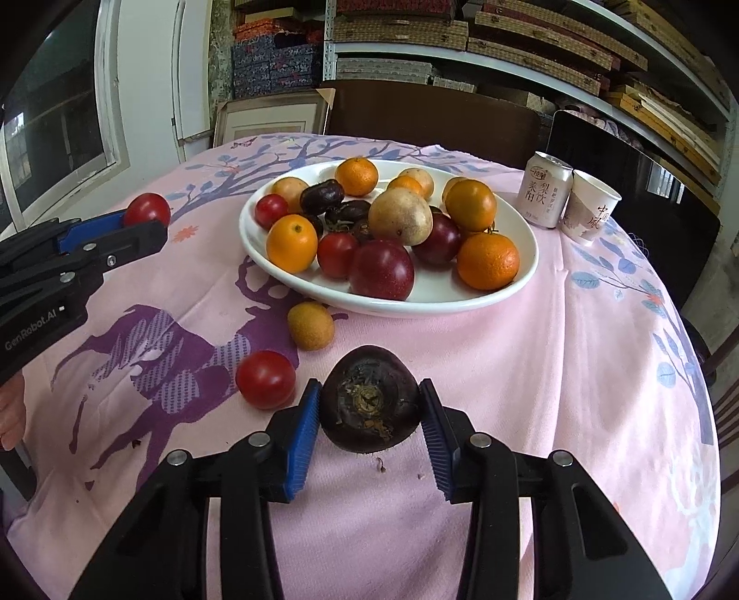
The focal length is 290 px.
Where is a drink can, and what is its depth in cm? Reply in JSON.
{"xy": [548, 177], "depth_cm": 26.2}
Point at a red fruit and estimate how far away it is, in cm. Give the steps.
Location: (381, 272)
Endpoints: (351, 264), (414, 274)
Size in the image = √((414 − 351)² + (274 − 264)²) = 64 px
True size ≈ 3.7 cm
Distance = focal length × true size ÷ size in the image = 290 × 3.7 ÷ 64 = 16.8 cm
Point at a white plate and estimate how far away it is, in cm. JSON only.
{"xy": [437, 292], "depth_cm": 19.6}
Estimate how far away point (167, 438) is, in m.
0.117
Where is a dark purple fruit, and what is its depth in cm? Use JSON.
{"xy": [370, 396], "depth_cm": 10.6}
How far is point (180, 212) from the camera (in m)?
0.284
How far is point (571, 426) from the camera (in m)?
0.130
